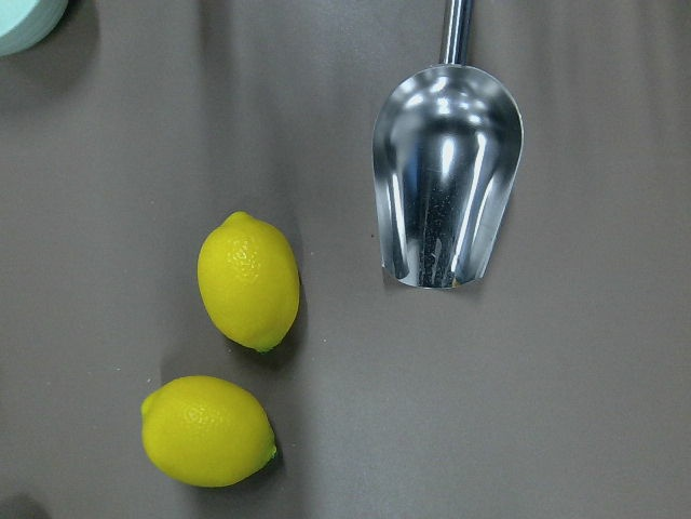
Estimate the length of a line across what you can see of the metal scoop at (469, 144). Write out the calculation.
Real size ≈ 9.6 cm
Edges: (373, 144), (522, 144)
Apparent size = 522 − 373 = 149 px
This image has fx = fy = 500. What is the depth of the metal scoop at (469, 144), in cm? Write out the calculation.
Depth = focal length × real size ÷ apparent size = 500 × 9.6 ÷ 149 = 32.2 cm
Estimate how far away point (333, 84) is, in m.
0.369
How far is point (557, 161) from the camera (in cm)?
35.9
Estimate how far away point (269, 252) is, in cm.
31.7
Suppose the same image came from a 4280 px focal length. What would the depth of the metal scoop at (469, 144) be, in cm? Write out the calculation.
Depth = focal length × real size ÷ apparent size = 4280 × 9.6 ÷ 149 = 275.8 cm
